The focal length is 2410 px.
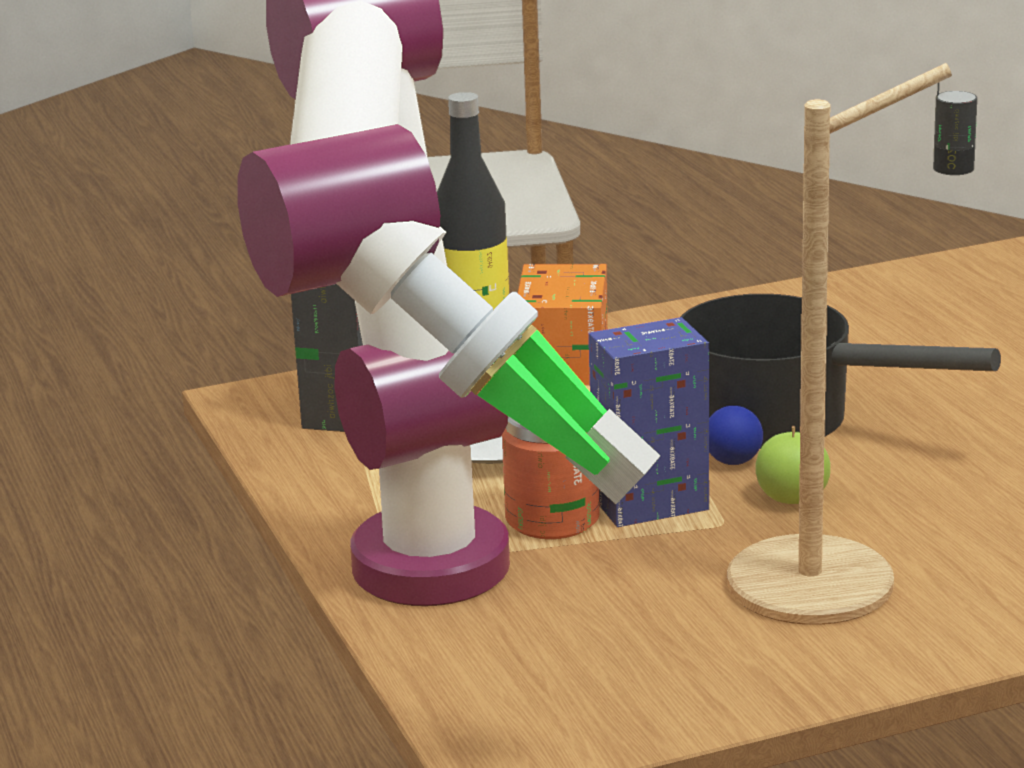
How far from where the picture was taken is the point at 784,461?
2203 millimetres

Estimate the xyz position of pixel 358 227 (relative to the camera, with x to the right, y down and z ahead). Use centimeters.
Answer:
(-11.0, -11.2, 172.9)

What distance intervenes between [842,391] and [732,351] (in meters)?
0.15

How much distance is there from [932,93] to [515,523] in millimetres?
3318

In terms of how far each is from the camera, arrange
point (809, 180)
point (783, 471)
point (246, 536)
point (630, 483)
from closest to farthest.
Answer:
point (630, 483) → point (809, 180) → point (783, 471) → point (246, 536)

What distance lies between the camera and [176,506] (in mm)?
4142

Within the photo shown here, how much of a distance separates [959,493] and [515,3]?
2.19 m

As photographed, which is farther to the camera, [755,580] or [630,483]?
[755,580]

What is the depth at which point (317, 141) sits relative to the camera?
69.20 inches

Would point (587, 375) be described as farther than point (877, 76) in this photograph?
No

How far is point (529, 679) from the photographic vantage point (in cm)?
197.2

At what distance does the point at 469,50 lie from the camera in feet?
14.02

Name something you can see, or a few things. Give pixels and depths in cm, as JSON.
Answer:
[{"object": "box", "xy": [660, 411], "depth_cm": 217.4}, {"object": "pot", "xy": [780, 337], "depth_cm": 247.1}]

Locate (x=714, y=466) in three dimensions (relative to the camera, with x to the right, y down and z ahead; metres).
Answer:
(0.194, 0.079, 2.316)

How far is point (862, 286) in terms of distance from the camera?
2.72 m

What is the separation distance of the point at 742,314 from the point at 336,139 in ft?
2.63

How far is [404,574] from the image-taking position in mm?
2075

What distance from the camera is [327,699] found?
355.0 cm
